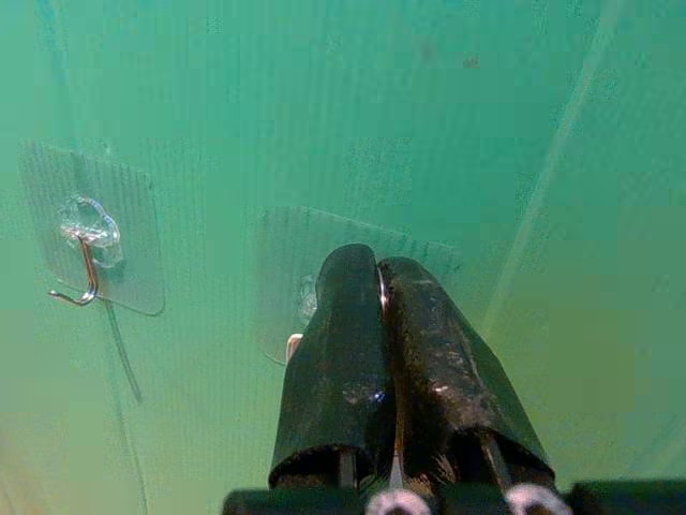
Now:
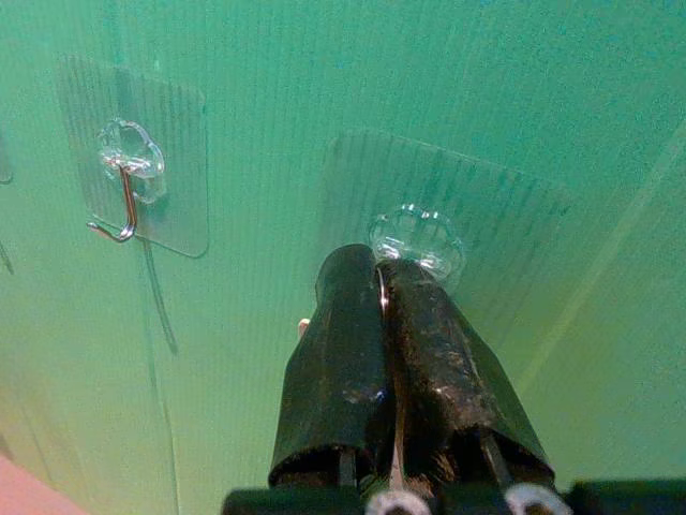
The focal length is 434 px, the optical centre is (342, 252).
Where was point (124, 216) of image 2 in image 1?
[86, 280]
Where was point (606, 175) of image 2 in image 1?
[482, 239]
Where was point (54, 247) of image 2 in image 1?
[21, 309]
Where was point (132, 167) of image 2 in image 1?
[90, 238]
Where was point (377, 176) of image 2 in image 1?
[302, 242]
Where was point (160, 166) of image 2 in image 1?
[116, 236]
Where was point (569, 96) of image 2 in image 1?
[444, 177]
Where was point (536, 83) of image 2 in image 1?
[417, 167]
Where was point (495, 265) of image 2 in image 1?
hidden
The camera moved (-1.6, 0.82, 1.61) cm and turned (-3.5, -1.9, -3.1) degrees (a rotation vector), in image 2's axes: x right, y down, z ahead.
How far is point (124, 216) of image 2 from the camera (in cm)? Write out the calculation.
Same point in image 1: (86, 280)
Lens distortion: small
With the camera's turn undone = (86, 280) rotated by (3.5, 1.9, 3.1) degrees = (105, 240)
Disparity in y = 240 − 216 = 24 px
Pixels from centre = 240 − 252 = -12 px
Depth = (focal length × move down − pixels from centre × move ahead) / disparity = (434 × 0.82 − (-12) × 1.61) / 24 = (355.88 − (-19.32)) / 24 = 375.2 / 24 = 15.6 cm
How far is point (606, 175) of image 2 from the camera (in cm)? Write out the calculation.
Same point in image 1: (482, 239)
Lens distortion: small
With the camera's turn undone = (482, 239) rotated by (3.5, 1.9, 3.1) degrees = (500, 220)
Disparity in x = 500 − 606 = -106 px
Pixels from centre = 500 − 342 = 158 px
Depth = (focal length × move right − pixels from centre × move ahead) / disparity = (434 × (-1.6) − 158 × 1.61) / (-106) = (-694.4 − 254.38) / (-106) = -948.78 / (-106) = 9.0 cm
